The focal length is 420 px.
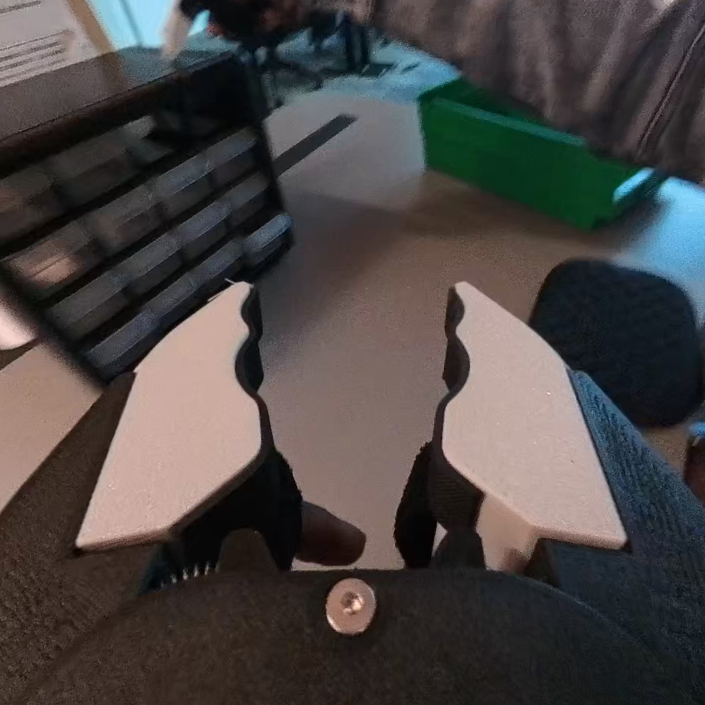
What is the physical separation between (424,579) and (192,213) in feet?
1.294

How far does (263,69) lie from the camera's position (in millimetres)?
2915

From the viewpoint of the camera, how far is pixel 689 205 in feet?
1.589

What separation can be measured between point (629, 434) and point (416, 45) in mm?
321

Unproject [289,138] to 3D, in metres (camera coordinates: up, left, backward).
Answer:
(0.395, 0.115, -0.729)

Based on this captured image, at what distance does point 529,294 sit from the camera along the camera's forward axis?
1.373ft

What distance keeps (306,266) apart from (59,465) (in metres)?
0.432

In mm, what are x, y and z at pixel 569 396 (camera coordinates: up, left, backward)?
(-8, -43, -84)

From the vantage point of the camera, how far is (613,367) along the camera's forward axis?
1.096ft

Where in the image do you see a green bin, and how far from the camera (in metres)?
(521, 158), 0.473 metres

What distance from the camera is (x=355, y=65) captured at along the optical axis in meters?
3.009

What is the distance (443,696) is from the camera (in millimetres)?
46

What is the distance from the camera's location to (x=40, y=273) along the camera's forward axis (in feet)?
0.956

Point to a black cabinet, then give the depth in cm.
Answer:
(115,207), 31.8 cm

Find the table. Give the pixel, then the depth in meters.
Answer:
(369, 207), 0.555 meters

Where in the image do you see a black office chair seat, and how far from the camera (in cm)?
(623, 342), 34.7 cm

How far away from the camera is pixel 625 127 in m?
0.280

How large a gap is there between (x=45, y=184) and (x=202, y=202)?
132 mm
